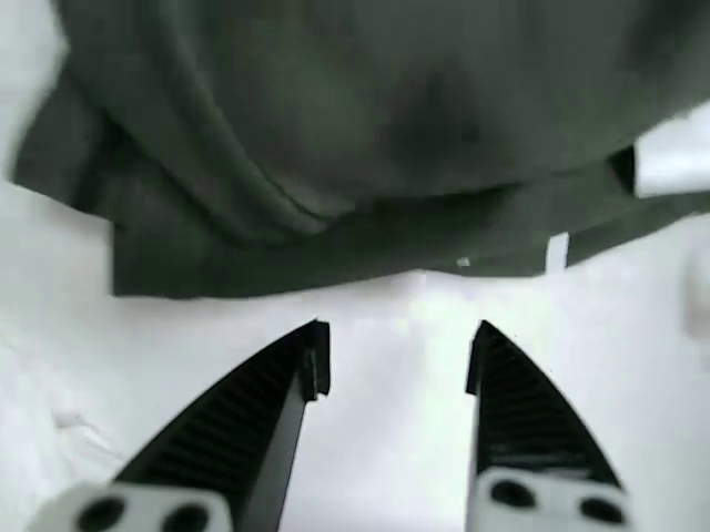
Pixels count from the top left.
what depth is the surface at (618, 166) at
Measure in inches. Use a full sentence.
In this image, the depth of the surface at (618, 166) is roughly 5.2 in.
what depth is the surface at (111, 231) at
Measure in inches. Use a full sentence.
In this image, the depth of the surface at (111, 231) is roughly 5.6 in.
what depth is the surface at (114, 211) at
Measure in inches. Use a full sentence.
In this image, the depth of the surface at (114, 211) is roughly 5.5 in.
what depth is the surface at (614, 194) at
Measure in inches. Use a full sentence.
In this image, the depth of the surface at (614, 194) is roughly 5.3 in.
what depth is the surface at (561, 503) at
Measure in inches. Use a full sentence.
In this image, the depth of the surface at (561, 503) is roughly 2.8 in.
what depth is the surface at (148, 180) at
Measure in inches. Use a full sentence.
In this image, the depth of the surface at (148, 180) is roughly 5.5 in.
